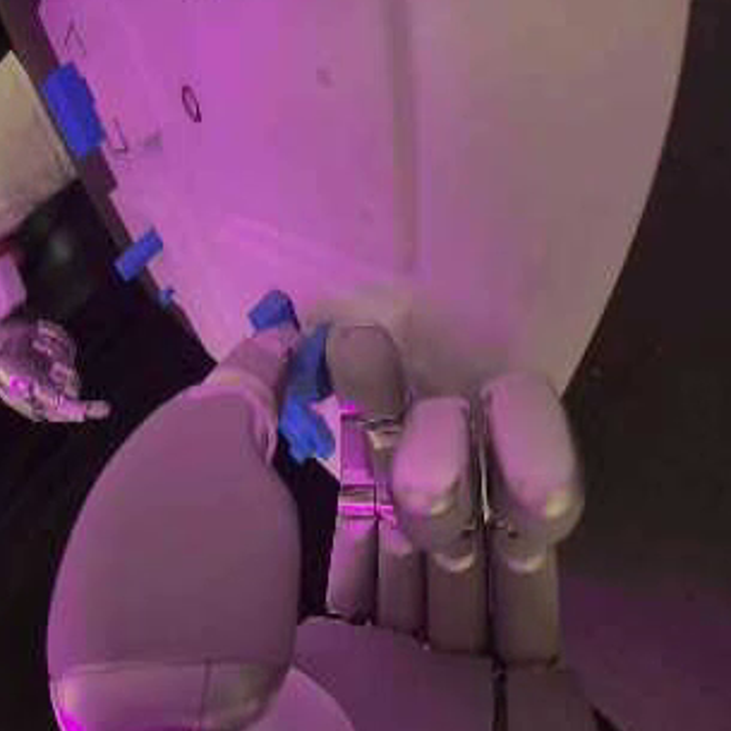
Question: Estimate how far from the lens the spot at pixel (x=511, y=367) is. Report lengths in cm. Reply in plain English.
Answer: About 9.1 cm from the camera.

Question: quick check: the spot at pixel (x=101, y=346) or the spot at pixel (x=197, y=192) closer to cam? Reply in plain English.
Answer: That's the spot at pixel (x=197, y=192).

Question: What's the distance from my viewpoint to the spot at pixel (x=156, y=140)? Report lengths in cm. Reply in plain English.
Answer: The camera is 15.3 cm from the spot at pixel (x=156, y=140).

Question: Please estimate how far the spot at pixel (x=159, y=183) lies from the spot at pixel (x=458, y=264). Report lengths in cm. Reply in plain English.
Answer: That's roughly 20.1 cm.

